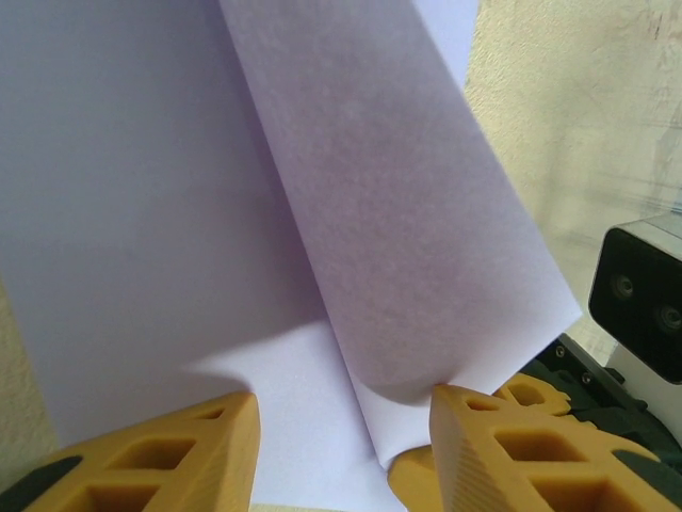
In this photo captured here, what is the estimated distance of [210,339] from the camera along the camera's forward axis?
79 mm

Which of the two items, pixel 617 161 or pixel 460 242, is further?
pixel 617 161

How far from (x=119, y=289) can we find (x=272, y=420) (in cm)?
5.4

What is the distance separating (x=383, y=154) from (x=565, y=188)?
16.8 centimetres

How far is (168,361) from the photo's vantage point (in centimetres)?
7.4

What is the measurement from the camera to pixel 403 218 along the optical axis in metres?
0.068

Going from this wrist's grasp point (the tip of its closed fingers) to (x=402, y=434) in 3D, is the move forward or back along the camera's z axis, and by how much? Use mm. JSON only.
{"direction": "forward", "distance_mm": 26}

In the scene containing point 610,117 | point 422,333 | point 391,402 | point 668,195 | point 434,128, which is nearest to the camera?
point 434,128

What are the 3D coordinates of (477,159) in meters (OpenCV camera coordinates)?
(0.021, -0.014, 0.062)

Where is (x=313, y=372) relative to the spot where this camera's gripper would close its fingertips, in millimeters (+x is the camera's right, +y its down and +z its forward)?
(-7, -4, 12)

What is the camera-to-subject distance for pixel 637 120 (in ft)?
0.814

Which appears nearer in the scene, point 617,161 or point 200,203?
point 200,203

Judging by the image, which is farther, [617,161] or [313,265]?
[617,161]

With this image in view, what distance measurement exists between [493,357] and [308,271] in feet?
0.141

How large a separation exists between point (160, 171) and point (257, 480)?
82 mm

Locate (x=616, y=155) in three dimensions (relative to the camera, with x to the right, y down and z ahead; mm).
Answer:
(164, -57, 241)

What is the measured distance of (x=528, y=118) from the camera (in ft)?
0.469

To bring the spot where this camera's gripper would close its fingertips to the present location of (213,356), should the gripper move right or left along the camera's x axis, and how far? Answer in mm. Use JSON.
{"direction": "left", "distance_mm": 25}

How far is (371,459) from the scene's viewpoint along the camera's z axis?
0.482 ft

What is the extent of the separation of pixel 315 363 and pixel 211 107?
6.7 centimetres

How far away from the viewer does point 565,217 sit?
0.692 feet

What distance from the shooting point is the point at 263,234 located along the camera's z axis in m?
0.080

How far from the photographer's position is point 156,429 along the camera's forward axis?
7.3 centimetres

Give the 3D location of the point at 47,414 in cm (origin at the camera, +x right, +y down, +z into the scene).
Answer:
(-4.4, 2.4, 6.2)

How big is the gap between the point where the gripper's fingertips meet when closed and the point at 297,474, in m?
0.039

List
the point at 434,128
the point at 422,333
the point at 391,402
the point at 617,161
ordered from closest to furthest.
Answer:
the point at 434,128
the point at 422,333
the point at 391,402
the point at 617,161
